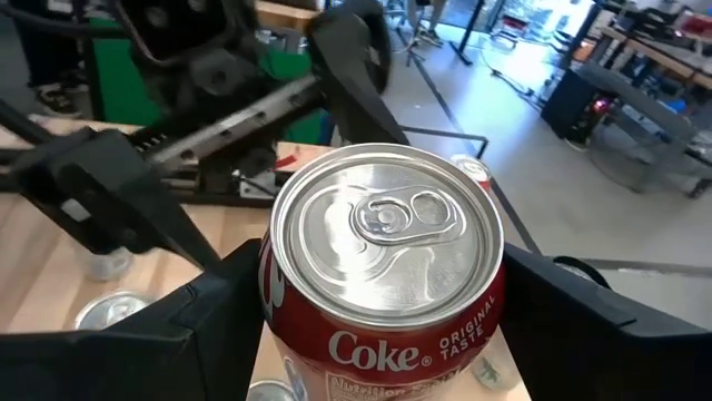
Q1. To make the silver can near (x=117, y=305) bump the red cola can near (x=382, y=274) by a sideways shove, should the shove go leftward or rightward, as the camera sees it?
[a] rightward
[b] leftward
A1. a

Q2. To wedge a folded napkin into the gap between the silver can near (x=117, y=305) and the red cola can near (x=382, y=274), which side of the red cola can near (x=382, y=274) should it go against, from the camera's view: left or right?
[a] right
[b] left
A2. b

Q3. Stretching a string straight from the camera to each, which of the silver can near (x=117, y=305) or the red cola can near (x=382, y=274) needs more string?
[a] the silver can
[b] the red cola can
A3. a

Q4. To stretch a string straight from the camera to one object, which needs the longer string, the red cola can near (x=382, y=274) or the silver can near (x=117, y=305)?
[a] the silver can
[b] the red cola can
A4. a

